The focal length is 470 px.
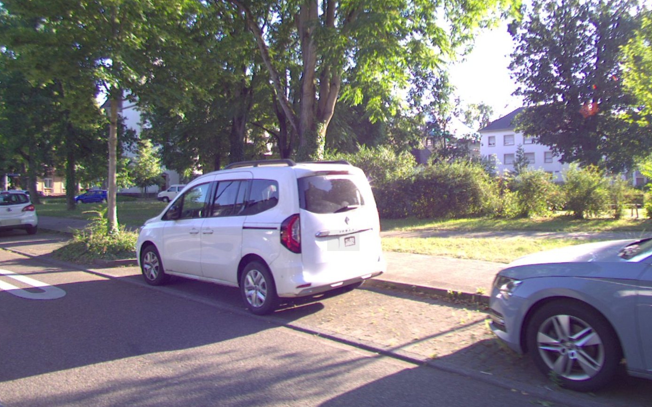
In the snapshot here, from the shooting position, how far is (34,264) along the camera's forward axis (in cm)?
1029

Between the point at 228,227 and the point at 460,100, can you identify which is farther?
the point at 460,100

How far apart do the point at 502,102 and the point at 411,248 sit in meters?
54.2

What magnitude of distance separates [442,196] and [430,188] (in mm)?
489

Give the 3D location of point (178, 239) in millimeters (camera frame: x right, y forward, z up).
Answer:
(-2112, 6954, -489)

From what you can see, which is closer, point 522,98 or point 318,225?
point 318,225

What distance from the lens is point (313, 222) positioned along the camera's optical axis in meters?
5.48

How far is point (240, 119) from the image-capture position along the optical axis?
2749 centimetres

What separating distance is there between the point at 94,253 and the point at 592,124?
5613cm

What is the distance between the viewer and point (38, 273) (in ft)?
29.2

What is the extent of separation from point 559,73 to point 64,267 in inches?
2036

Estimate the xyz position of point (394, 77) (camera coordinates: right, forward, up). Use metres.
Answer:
(2.40, 16.04, 4.29)

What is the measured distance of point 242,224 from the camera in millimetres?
5927

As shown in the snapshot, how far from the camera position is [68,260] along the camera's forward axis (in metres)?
10.6

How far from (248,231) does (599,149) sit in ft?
177

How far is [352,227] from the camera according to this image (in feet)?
18.9

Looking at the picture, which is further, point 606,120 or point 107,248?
point 606,120

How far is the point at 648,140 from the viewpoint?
46.3 meters

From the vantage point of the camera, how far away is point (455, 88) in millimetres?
25089

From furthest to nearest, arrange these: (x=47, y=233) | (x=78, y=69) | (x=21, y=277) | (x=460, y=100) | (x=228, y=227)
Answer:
(x=460, y=100), (x=47, y=233), (x=78, y=69), (x=21, y=277), (x=228, y=227)

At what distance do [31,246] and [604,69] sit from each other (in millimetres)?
48022

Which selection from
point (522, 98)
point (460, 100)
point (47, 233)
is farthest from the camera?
point (522, 98)

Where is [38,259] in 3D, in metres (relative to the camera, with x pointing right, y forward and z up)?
(-6.44, 11.14, -1.21)
